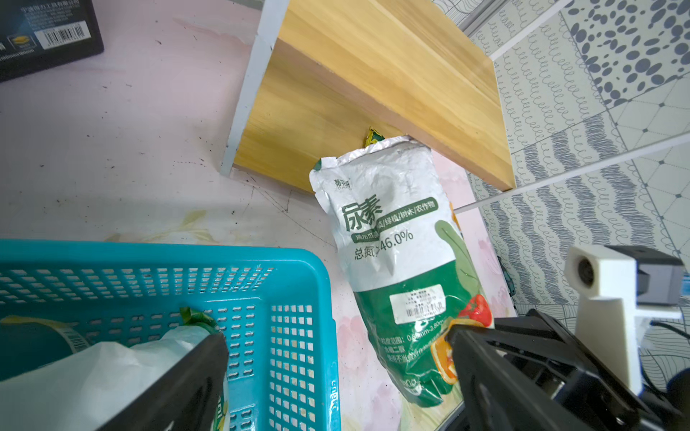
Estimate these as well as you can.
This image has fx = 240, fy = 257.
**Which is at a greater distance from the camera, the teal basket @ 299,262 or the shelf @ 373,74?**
teal basket

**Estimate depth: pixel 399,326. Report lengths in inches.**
6.9

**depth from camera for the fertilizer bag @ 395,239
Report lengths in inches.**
7.2

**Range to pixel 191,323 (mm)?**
246

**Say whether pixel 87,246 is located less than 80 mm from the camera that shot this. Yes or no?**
No

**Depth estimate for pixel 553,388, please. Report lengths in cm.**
16.7

